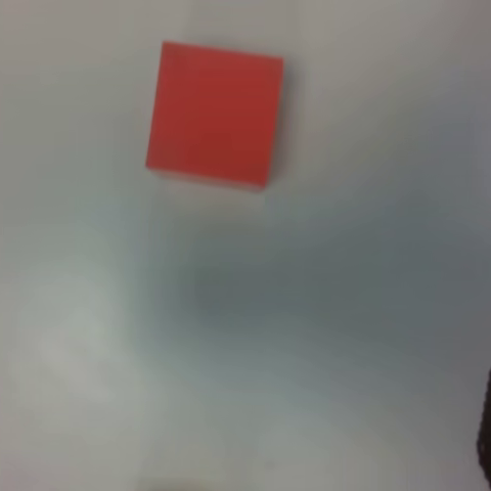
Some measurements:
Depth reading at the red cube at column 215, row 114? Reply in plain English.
The depth at the red cube at column 215, row 114 is 7.6 inches.

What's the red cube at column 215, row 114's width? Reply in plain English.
Width-wise, the red cube at column 215, row 114 comes in at 1.5 inches.

